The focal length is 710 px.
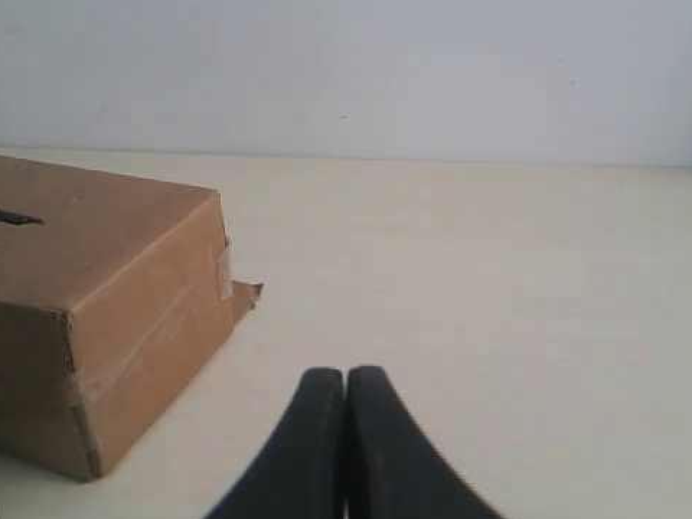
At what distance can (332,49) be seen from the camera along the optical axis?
63.2 cm

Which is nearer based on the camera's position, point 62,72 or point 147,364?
point 147,364

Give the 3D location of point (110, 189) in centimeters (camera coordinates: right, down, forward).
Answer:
(-13.4, -4.0, 40.1)

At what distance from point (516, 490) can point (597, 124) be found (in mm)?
396

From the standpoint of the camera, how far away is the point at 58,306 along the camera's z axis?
11.97 inches

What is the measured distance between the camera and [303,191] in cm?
63.1

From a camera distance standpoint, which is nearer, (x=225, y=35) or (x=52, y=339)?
(x=52, y=339)

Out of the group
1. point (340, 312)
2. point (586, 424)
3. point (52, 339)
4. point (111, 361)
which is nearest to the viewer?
point (52, 339)

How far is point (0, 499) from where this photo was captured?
35.0 centimetres

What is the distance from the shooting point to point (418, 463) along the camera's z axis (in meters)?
0.087

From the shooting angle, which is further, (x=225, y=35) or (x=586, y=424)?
(x=225, y=35)

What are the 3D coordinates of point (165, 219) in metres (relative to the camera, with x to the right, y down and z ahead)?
(-0.093, -0.021, 0.365)

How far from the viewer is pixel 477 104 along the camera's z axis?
64.1 centimetres

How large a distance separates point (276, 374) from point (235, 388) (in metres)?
0.025

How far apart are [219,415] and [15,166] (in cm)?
20.2

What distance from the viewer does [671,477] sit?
1.160 ft

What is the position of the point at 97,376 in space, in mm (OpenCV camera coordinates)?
(-115, 54, 332)

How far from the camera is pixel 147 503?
1.136 ft

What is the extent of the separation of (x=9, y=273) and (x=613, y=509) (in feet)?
0.980

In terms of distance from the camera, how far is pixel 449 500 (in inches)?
3.08

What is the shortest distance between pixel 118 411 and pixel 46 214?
4.44 inches

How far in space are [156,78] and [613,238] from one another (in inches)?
17.17

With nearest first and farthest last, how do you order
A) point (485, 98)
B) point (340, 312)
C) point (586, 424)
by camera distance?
point (586, 424) → point (340, 312) → point (485, 98)
